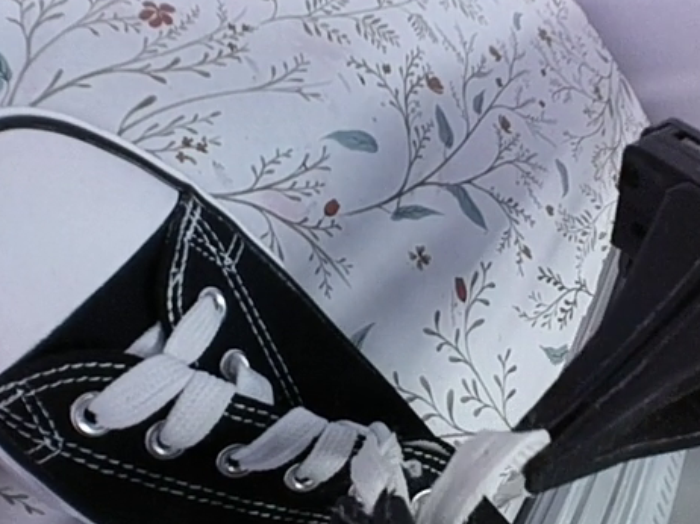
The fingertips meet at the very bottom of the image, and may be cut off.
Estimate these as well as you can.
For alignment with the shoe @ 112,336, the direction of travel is left.
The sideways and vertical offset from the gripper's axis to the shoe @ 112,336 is 2.2 inches left and 1.1 inches up.
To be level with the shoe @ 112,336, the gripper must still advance 0.8 inches.
